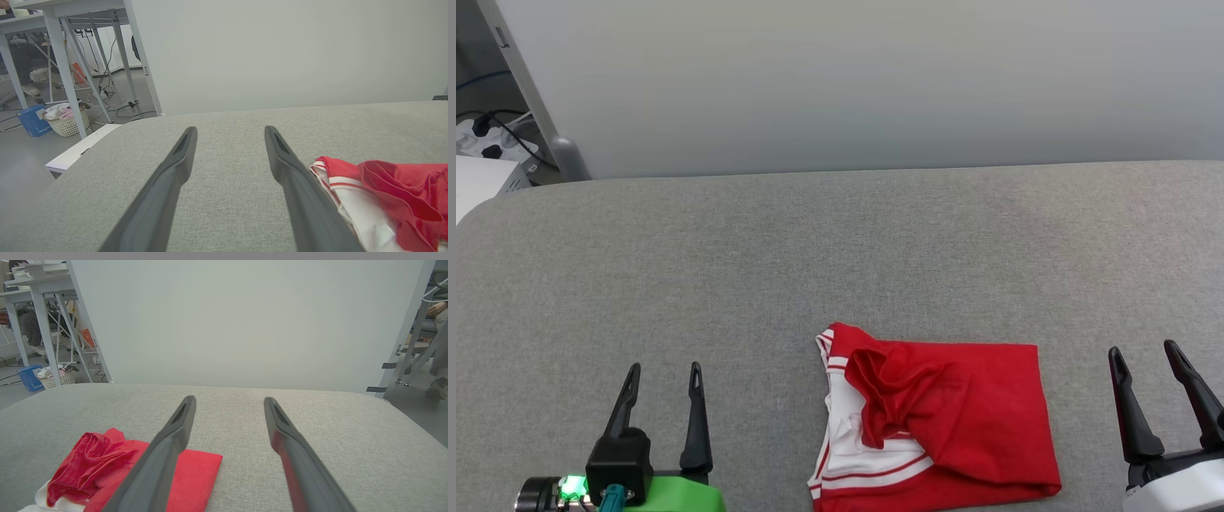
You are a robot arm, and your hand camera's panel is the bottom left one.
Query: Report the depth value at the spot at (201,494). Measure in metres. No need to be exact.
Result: 0.21m
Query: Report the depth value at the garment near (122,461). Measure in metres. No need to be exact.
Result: 0.22m
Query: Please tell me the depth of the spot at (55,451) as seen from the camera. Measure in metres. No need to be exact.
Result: 0.30m
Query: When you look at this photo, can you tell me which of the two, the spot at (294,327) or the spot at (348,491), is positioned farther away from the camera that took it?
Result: the spot at (294,327)
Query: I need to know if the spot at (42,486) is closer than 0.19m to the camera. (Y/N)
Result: N
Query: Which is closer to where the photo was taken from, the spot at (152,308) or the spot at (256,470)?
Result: the spot at (256,470)
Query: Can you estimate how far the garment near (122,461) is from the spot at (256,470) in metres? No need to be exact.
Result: 0.18m
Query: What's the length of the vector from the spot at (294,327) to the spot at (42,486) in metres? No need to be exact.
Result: 0.71m
